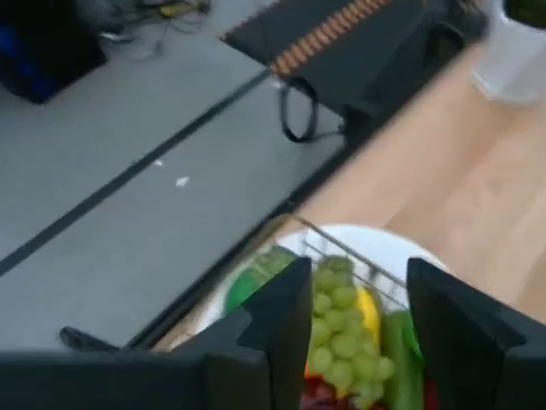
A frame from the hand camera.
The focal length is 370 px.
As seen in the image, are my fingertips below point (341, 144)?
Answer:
Yes.
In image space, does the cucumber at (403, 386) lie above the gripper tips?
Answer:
No.
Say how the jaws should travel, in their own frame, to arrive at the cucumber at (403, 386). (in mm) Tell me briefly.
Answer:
The cucumber at (403, 386) is 51 mm right, 189 mm down and 141 mm forward.
